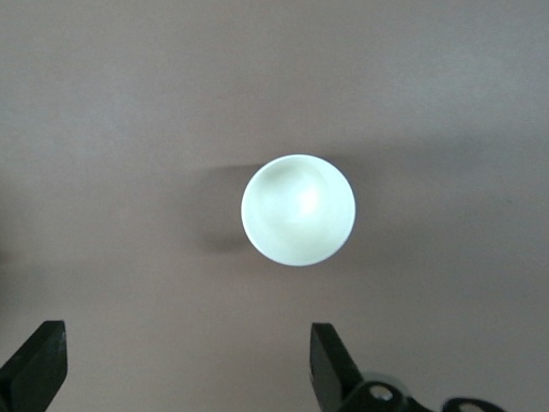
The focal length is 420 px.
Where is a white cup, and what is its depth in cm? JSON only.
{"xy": [298, 200], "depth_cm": 34.4}
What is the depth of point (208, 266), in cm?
37.5
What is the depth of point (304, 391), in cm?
38.6
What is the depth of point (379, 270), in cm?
37.0
